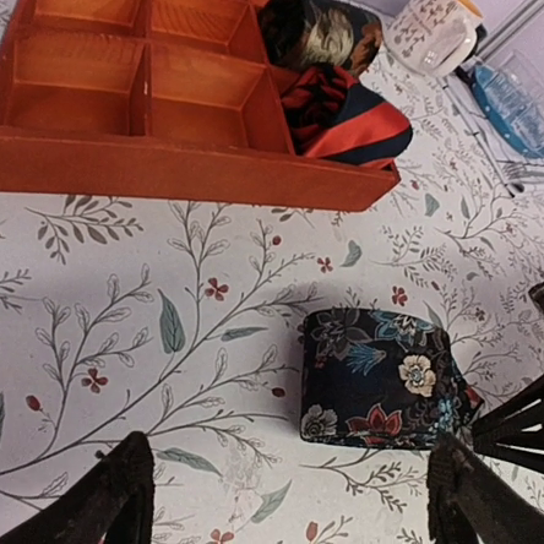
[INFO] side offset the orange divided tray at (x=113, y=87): 0.121 m to the left
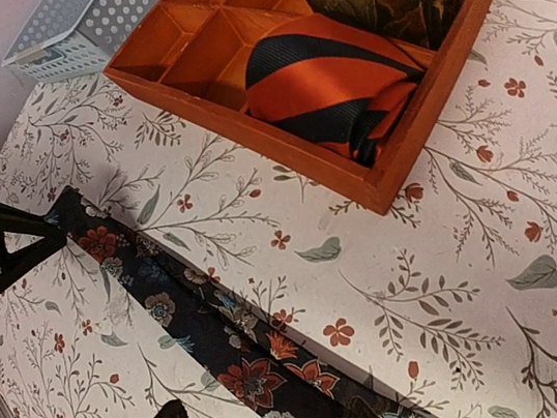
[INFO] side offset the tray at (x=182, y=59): 0.058 m to the left
